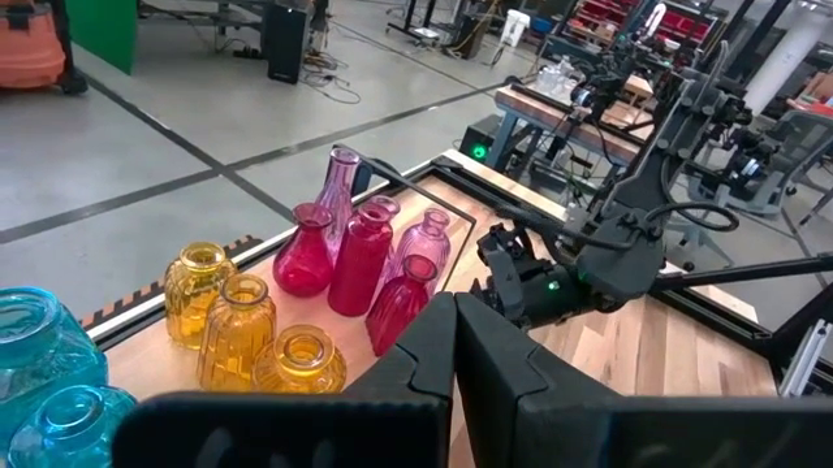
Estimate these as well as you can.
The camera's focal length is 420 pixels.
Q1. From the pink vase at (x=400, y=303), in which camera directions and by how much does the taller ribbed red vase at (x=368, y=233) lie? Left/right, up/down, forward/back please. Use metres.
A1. left 0.031m, up 0.073m, back 0.013m

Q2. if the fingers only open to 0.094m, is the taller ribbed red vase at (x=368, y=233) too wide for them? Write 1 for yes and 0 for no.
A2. 0

